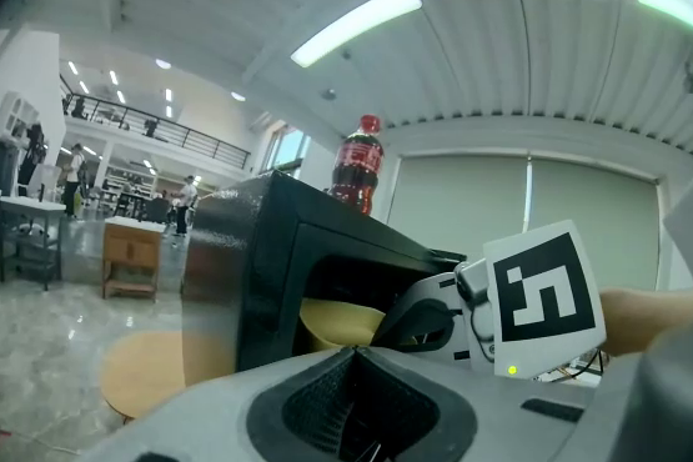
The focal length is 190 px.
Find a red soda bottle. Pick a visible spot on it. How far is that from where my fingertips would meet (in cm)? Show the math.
Where the fingertips would meet: pixel (359, 339), depth ≈ 11.0 cm
Red soda bottle: pixel (360, 164), depth ≈ 21.6 cm
Forward = object depth - fingertip depth = 21.6 - 11.0 = 10.6 cm
Right of the fingertips ≈ 0.8 cm
Down from the fingertips ≈ -16.1 cm
Straight-line distance = √(forward² + right² + down²) = √(10.6² + 0.8² + (-16.1)²) = 19.3 cm
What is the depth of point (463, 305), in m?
0.15
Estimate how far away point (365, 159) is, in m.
0.21
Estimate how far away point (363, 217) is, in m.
0.14
